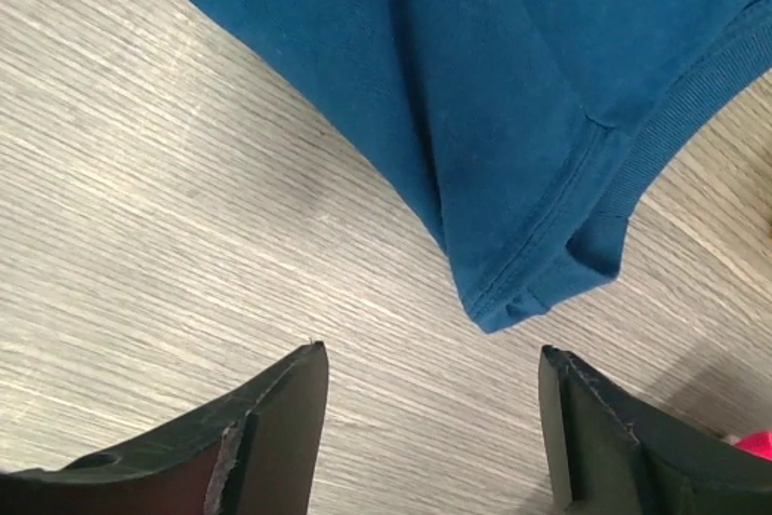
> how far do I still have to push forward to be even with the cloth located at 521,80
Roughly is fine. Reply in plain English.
I'd say 63 mm.
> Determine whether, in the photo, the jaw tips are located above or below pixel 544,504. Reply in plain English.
The jaw tips appear above pixel 544,504 in the photo.
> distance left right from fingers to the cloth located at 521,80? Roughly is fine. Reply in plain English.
It's 23 mm right.
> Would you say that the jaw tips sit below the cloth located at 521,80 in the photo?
Yes.
